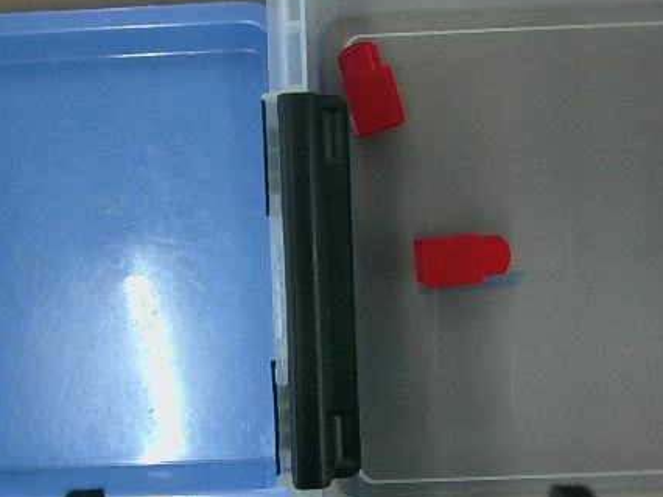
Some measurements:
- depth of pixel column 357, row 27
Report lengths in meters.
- It's about 0.485 m away.
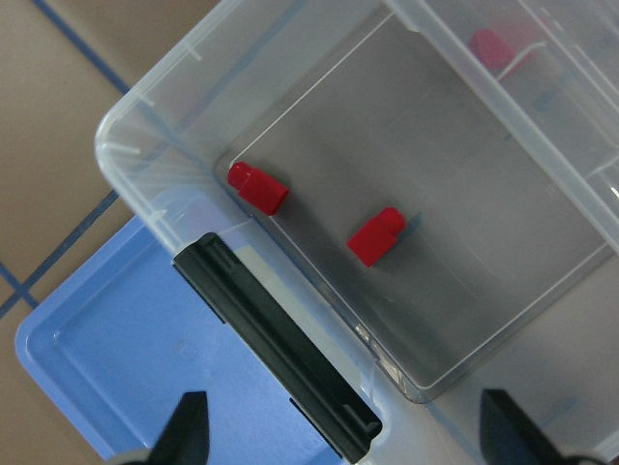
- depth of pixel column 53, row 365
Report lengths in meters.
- It's about 0.473 m away.
